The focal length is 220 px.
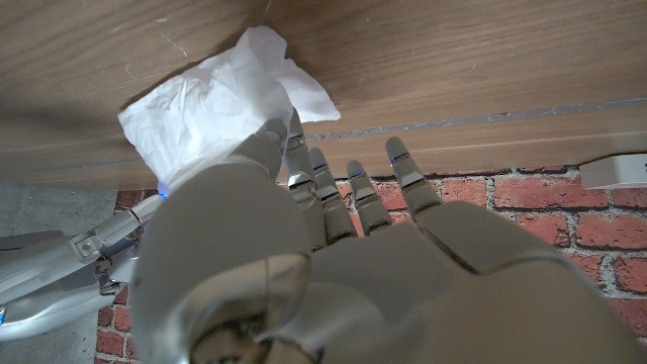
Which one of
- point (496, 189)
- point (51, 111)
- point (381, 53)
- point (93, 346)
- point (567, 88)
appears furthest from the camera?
point (93, 346)

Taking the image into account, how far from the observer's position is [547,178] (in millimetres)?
448

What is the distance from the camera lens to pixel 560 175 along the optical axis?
1.454ft

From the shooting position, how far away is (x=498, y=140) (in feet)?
1.016

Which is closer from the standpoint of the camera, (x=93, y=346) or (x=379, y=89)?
(x=379, y=89)

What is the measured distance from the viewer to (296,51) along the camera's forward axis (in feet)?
0.495

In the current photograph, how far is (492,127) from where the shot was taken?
27.1 centimetres

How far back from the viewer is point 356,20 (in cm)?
12.9

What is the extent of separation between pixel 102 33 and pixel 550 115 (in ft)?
1.294

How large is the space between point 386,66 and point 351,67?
0.026 meters

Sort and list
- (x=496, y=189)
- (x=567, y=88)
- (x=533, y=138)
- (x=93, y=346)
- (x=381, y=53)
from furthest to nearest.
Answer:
(x=93, y=346)
(x=496, y=189)
(x=533, y=138)
(x=567, y=88)
(x=381, y=53)

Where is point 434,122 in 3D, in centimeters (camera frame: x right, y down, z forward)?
(13.2, -6.8, 25.7)

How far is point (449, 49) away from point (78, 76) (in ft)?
0.906

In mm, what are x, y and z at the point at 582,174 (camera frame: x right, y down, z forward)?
(488, -23, 416)

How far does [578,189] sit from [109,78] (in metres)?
0.720

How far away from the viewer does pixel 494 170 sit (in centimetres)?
47.0

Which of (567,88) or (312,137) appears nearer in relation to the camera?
(567,88)

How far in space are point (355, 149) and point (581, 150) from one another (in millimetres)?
351

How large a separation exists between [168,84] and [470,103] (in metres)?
0.268

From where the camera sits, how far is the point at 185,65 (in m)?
0.163

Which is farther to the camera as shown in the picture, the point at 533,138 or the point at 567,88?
the point at 533,138

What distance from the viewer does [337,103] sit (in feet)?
0.711

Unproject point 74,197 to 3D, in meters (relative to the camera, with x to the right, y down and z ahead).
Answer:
(-0.774, 0.029, 0.712)
